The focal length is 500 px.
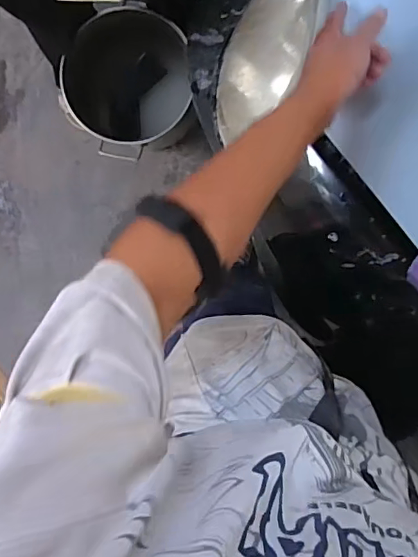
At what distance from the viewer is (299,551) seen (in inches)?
11.32

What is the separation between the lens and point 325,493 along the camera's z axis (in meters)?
0.38

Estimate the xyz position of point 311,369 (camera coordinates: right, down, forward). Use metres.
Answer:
(0.107, 0.092, 0.543)

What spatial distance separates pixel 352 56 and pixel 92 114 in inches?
32.93

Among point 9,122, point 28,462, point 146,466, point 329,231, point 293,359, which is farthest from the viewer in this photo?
point 9,122

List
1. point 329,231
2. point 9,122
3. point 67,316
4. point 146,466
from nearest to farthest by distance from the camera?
point 146,466
point 67,316
point 329,231
point 9,122

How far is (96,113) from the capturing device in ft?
3.75

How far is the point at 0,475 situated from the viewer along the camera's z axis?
214mm

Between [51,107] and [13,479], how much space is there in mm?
1352

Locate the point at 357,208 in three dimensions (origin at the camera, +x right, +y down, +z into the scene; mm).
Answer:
(189, -91, 633)

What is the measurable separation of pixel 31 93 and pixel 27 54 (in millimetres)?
109

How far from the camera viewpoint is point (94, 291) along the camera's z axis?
0.34m

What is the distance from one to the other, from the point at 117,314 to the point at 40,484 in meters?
0.13

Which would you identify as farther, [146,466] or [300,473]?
[300,473]

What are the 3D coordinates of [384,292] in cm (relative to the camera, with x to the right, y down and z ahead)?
(22.6, 1.6, 65.1)

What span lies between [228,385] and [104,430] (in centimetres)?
25.5

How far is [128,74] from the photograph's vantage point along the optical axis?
1161 mm

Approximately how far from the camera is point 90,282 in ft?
1.15

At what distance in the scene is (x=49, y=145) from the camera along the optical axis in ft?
4.62

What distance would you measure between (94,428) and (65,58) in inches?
40.54

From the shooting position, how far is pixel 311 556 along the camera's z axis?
284 millimetres

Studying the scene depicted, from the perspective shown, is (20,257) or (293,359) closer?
(293,359)

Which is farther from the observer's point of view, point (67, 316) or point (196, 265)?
point (196, 265)
